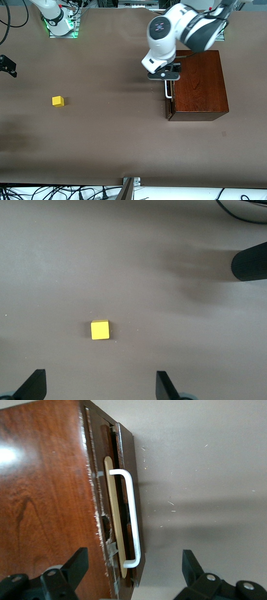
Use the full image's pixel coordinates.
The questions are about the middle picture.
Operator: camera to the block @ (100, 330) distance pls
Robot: Roughly 53.7 centimeters from the viewpoint.
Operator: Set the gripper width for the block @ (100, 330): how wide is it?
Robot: Just about 5.4 centimeters.
